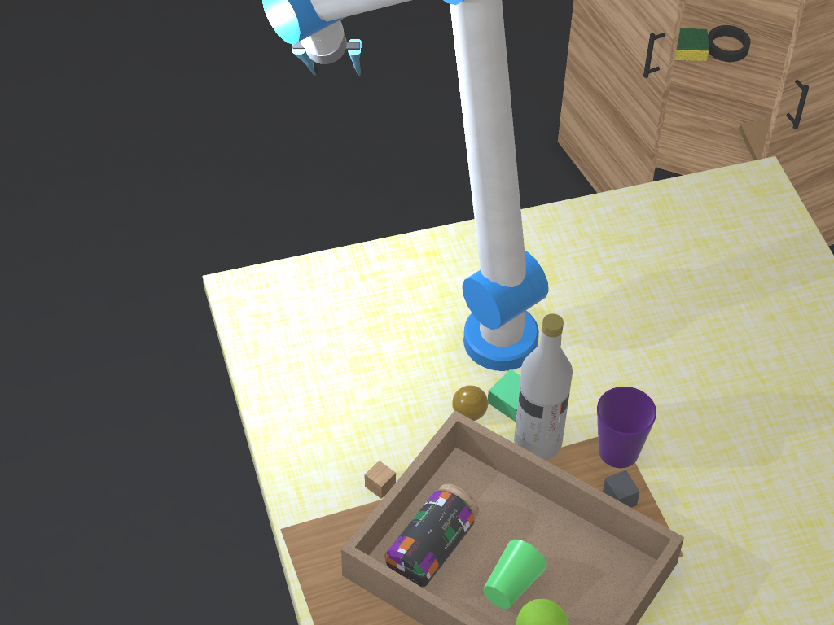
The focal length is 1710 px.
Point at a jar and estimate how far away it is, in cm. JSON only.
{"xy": [432, 535], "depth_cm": 248.7}
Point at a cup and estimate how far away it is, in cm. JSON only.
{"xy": [624, 425], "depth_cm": 267.6}
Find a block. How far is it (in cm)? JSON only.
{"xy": [506, 395], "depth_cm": 270.3}
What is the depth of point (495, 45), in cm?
236.3
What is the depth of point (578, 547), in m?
2.565
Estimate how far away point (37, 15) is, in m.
4.406
